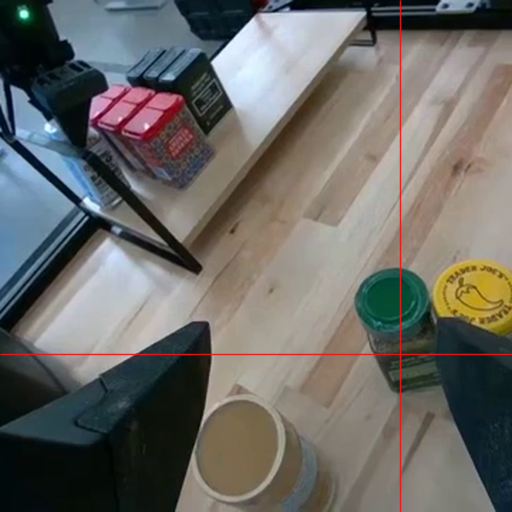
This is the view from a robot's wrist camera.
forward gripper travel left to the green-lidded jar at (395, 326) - 14 centimeters
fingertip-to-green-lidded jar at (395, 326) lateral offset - 6 centimeters to the right
